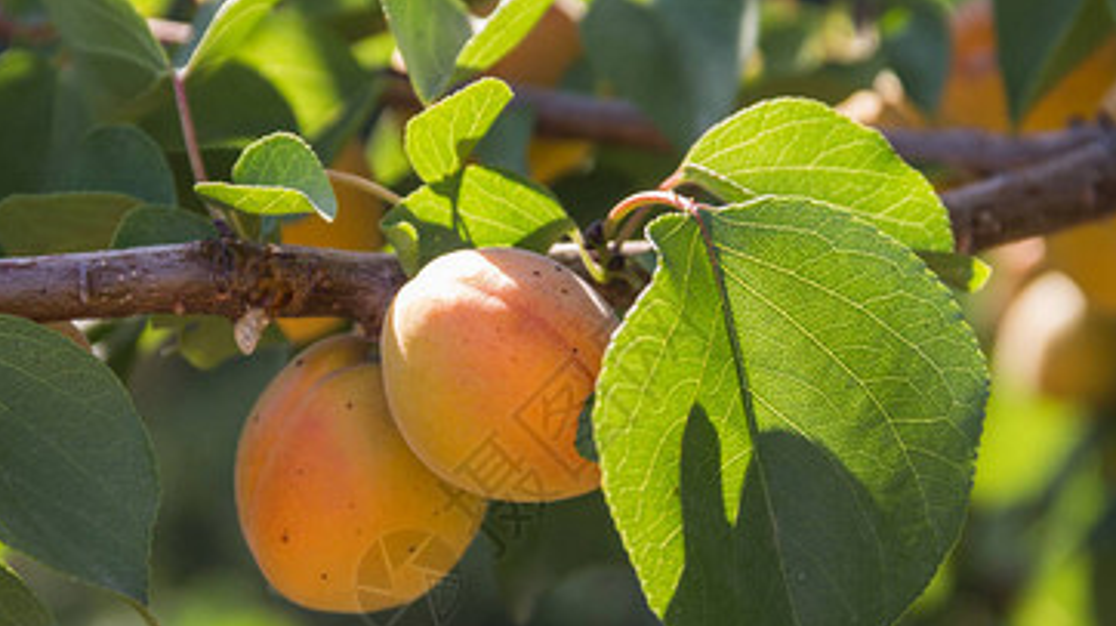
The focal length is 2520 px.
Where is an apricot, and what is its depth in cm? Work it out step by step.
Position in the image: (343, 491)
Edge pixels: (285, 371), (399, 605)
Span in the image = √((399 - 285)² + (605 - 371)²) = 260 px
True span ≈ 5.0 cm
Distance = focal length · true span / span in the image = 2520 · 5.0 / 260 = 48.5 cm
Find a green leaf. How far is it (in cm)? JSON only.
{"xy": [790, 451], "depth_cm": 44.9}
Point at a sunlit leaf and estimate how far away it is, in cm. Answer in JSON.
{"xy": [44, 448], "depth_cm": 45.1}
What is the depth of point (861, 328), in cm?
45.0
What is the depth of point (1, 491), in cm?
44.2
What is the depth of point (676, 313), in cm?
44.3
